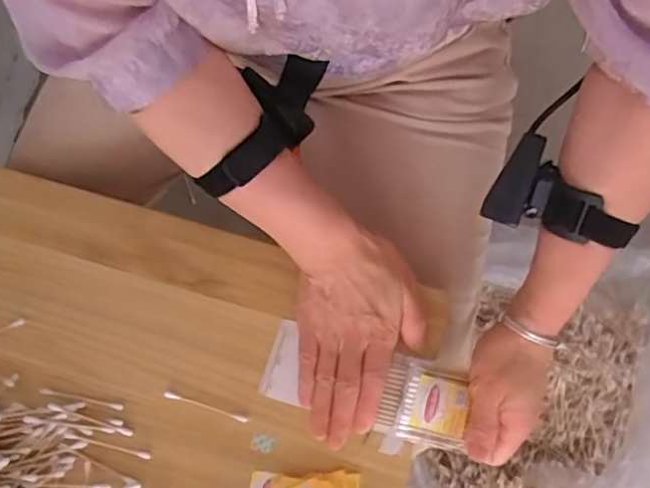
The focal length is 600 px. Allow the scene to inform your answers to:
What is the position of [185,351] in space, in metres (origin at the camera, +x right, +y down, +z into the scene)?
(-0.112, 0.086, 0.481)

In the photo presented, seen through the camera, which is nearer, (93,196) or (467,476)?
(93,196)

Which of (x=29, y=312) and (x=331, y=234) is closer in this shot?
(x=331, y=234)

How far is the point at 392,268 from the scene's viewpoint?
44.4cm

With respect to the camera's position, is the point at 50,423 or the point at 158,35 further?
the point at 50,423

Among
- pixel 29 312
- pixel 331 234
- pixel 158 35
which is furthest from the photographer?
pixel 29 312

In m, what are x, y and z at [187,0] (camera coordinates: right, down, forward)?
(-0.077, -0.136, 0.334)

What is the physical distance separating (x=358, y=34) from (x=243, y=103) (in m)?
0.10

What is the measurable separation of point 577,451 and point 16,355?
2.210 feet

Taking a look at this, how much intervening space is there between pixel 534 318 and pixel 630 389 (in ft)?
1.52

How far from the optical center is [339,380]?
17.68 inches

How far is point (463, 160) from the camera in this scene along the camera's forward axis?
52.3 centimetres

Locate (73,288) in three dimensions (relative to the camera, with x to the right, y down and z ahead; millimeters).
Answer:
(-204, 36, 484)

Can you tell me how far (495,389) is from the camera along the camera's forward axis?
16.56 inches

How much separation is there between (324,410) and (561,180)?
9.38 inches

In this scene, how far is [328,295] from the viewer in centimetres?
44.5

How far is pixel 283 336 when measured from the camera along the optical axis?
0.47m

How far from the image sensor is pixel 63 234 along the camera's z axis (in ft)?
1.61

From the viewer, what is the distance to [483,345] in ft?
1.42

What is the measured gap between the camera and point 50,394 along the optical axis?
463mm

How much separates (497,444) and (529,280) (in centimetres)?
12.0

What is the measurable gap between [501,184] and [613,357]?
0.49m

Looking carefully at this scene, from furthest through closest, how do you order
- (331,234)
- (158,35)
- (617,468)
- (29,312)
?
1. (617,468)
2. (29,312)
3. (331,234)
4. (158,35)
